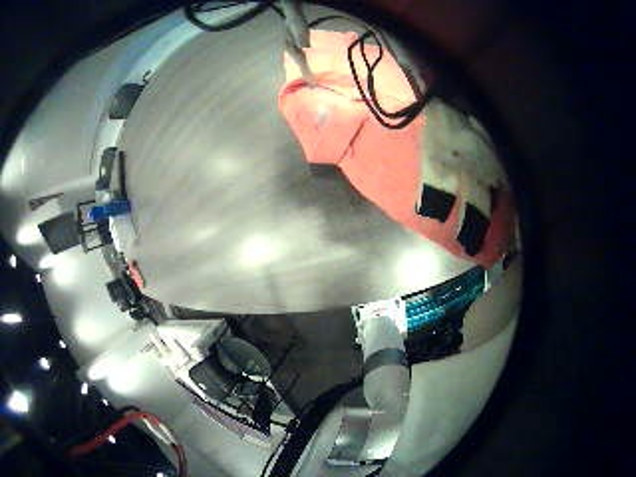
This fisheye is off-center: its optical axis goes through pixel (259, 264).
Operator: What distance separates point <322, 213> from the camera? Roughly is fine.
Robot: Maybe 23 cm.
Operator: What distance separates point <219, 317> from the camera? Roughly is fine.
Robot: Maybe 181 cm.
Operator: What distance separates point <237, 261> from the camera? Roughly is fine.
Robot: Maybe 35 cm.
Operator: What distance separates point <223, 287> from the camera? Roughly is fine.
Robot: Maybe 40 cm.
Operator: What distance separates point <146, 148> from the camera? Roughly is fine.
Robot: Maybe 40 cm.
